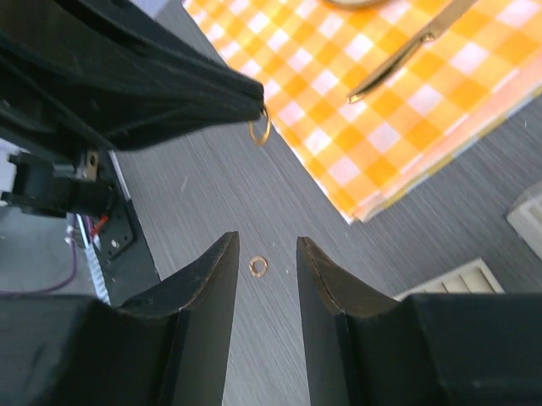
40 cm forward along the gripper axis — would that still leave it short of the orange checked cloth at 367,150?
No.
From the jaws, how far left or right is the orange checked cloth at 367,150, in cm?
10.1 cm to the right.
